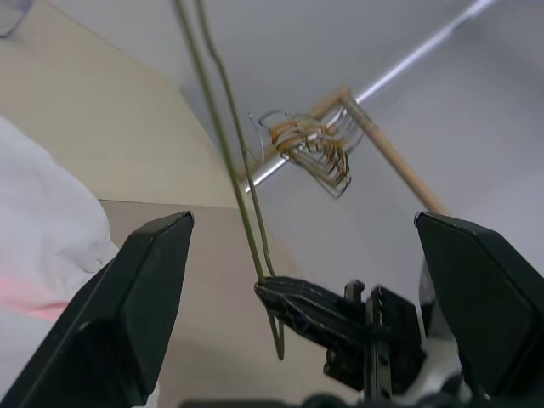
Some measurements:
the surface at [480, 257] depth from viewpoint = 74 mm
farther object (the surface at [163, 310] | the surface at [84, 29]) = The surface at [84, 29]
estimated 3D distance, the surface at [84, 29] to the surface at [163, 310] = 652 mm
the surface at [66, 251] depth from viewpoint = 227 mm
